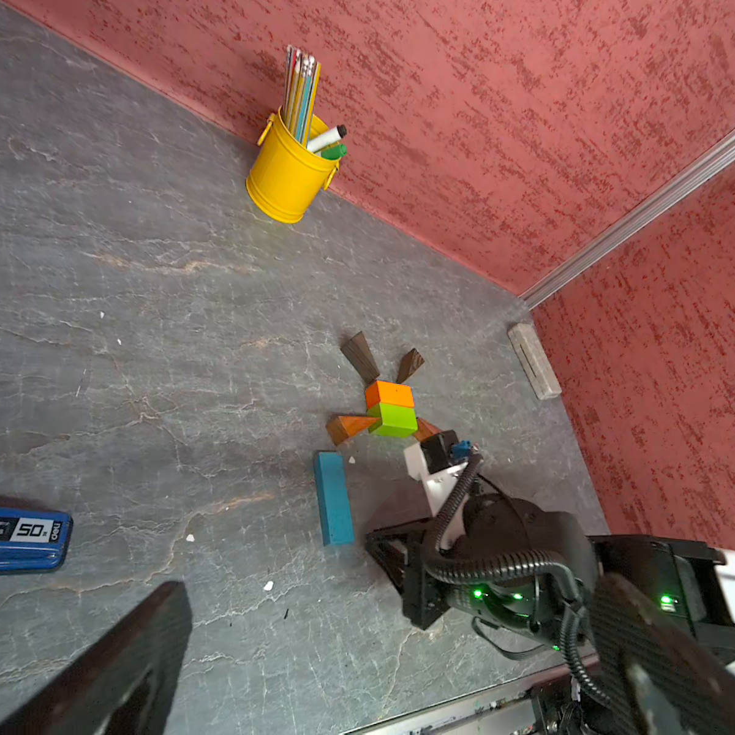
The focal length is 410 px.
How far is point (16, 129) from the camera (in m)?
0.42
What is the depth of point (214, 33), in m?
0.55
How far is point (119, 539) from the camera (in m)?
0.32
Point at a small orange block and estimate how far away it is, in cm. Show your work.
Position in the image: (393, 394)
Opposite edges: (365, 396), (411, 393)
Apparent span = √((411 - 365)² + (396 - 393)²) = 46 px
Physical span ≈ 6.5 cm
Depth = focal length × physical span / apparent span = 410 × 6.5 / 46 = 57.9 cm
